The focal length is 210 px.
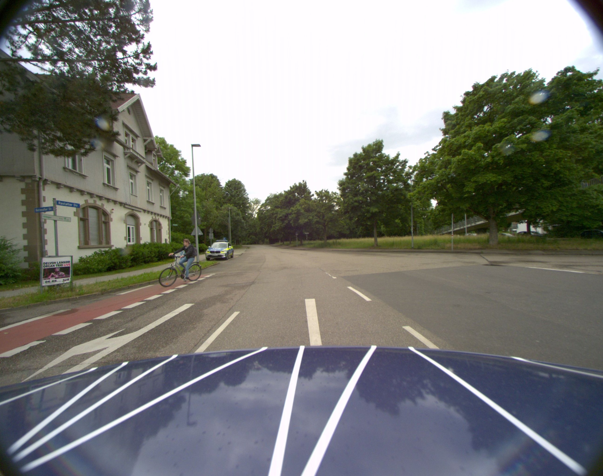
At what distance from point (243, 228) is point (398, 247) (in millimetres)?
41182

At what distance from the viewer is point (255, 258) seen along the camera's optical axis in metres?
20.1

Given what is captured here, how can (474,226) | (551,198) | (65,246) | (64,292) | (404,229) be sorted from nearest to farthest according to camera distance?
(64,292) < (65,246) < (551,198) < (474,226) < (404,229)

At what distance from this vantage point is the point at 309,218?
31448 millimetres

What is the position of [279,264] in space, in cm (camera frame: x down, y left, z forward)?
(158, 151, 1402)

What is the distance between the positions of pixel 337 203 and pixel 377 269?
22.2m

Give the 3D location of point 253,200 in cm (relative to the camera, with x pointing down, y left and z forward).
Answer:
(-1409, 1718, 7473)

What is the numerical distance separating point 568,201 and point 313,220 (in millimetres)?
23626

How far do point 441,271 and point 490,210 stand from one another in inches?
571

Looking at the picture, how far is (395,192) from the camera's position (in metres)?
20.7

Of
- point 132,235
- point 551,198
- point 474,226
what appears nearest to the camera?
point 551,198

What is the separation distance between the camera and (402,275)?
8490 mm

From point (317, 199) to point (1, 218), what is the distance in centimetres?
3239

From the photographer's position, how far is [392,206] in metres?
23.1

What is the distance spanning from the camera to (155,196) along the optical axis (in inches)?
861

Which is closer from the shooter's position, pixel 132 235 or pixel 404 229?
pixel 132 235

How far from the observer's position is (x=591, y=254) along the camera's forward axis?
13.0 meters

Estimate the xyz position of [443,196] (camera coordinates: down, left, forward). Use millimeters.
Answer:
(-3696, -11729, 17671)

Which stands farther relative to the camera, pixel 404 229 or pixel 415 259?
pixel 404 229

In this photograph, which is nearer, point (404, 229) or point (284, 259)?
point (284, 259)

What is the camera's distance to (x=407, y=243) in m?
25.1

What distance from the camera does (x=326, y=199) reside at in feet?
104

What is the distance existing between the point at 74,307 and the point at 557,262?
1912 centimetres
